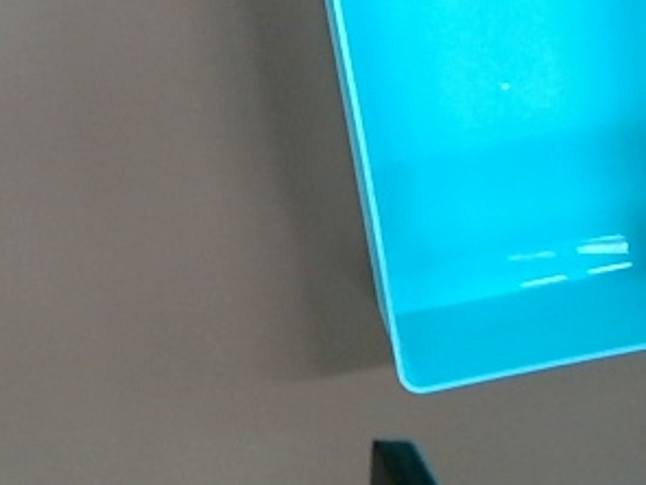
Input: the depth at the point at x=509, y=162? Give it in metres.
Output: Around 0.626 metres.
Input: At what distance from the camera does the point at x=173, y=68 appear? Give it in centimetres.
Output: Around 57.6 centimetres.
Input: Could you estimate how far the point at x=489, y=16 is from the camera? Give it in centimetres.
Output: Around 59.5 centimetres.
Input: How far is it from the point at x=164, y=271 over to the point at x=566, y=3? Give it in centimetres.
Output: Around 33.9 centimetres.
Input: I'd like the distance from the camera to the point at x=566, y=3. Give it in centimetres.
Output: Around 60.0 centimetres.
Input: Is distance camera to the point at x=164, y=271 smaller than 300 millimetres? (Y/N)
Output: N.
